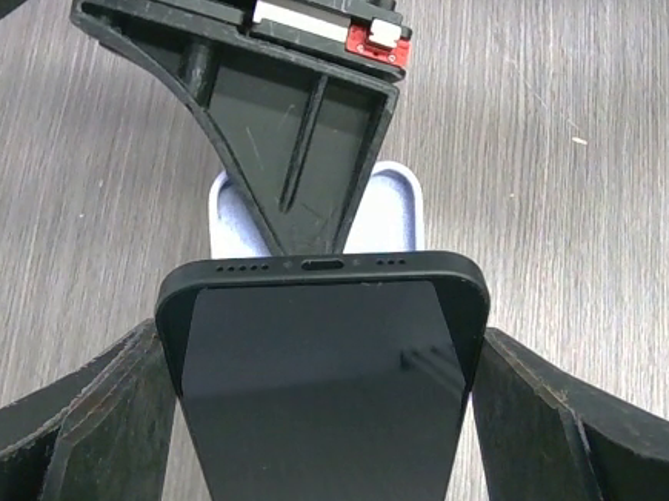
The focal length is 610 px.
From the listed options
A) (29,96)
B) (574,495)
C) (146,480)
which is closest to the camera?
(574,495)

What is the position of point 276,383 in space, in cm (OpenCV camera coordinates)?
(-1.3, 3.0, 13.8)

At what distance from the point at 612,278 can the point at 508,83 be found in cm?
13.0

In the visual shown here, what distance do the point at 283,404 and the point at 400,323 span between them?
3.6 cm

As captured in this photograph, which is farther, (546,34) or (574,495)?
(546,34)

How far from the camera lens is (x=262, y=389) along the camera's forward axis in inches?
5.47

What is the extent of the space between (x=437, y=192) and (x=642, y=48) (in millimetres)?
160

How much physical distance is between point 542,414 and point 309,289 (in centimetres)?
4.9

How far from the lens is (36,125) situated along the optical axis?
1.173 ft

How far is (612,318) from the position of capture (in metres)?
0.33

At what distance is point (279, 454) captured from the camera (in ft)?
0.50

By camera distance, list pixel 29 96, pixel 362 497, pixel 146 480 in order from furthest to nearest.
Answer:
pixel 29 96
pixel 362 497
pixel 146 480

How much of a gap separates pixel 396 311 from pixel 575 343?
0.775ft

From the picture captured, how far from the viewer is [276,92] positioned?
195 mm

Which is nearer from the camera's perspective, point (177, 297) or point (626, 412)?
point (626, 412)

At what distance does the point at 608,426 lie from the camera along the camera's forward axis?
3.27 inches

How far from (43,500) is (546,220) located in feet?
1.03

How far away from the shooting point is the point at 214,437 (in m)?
0.15

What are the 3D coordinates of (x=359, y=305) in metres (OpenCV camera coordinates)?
(0.005, 0.011, 0.124)

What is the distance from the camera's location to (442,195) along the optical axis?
0.35 meters

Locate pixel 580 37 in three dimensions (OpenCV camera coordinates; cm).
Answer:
(15.1, -13.1, 37.0)

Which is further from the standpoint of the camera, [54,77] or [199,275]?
[54,77]

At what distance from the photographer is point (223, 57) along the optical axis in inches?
7.49
